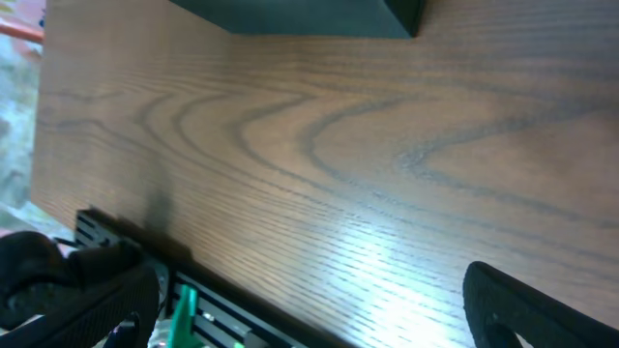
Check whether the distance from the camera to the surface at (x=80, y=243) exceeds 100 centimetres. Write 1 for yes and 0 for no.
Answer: 0
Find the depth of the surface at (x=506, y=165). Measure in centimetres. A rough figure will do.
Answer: 19 centimetres or so.
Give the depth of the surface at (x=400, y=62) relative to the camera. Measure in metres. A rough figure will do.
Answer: Roughly 0.23 metres.
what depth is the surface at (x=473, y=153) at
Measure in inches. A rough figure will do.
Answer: Somewhere near 8 inches.
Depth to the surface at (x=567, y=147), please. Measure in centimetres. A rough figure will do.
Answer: It's 18 centimetres away.
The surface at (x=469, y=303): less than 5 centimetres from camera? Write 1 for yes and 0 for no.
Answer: 0
